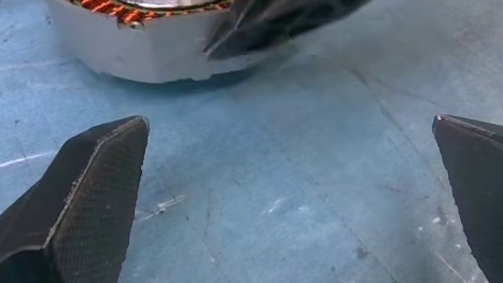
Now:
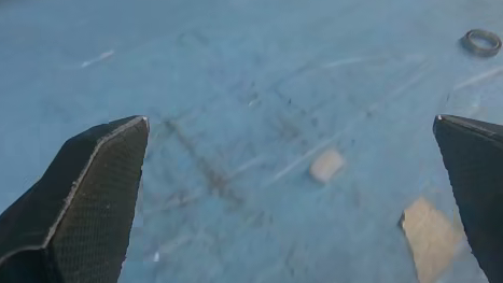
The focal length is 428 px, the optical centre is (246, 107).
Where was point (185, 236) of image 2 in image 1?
out of view
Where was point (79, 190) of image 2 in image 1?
on the gripper
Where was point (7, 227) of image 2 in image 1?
on the gripper
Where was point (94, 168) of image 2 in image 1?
on the gripper
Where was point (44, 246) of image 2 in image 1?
on the gripper
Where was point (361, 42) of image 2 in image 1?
out of view
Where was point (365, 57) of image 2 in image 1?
out of view
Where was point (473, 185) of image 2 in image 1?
on the gripper
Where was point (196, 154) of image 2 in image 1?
out of view
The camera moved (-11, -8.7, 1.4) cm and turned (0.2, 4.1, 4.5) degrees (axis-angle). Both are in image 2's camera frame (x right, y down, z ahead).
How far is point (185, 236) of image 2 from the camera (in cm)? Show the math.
Match in image 1: out of view, so can't triangulate
Depth ≈ 16.1 cm
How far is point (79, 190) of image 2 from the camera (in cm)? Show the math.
Match in image 1: it moves with the camera, so can't triangulate
Depth ≈ 6.8 cm
